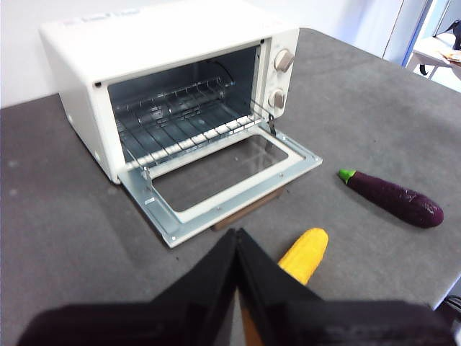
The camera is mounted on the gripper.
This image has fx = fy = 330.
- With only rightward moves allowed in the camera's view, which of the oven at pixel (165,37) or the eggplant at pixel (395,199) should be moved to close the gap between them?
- The oven.
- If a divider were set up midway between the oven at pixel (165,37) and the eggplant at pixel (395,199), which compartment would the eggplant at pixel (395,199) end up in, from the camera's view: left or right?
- Right.
